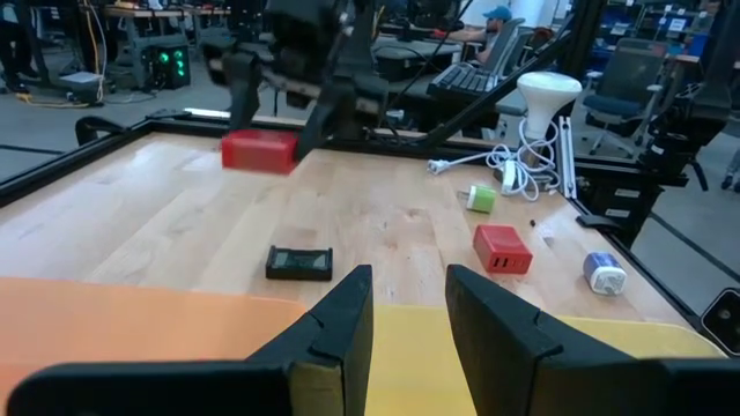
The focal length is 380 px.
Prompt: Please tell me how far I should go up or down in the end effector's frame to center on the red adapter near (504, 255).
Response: Move 12.0 cm down.

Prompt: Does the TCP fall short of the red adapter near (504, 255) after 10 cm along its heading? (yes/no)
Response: yes

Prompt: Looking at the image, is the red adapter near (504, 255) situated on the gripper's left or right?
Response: Right, as far as I can tell.

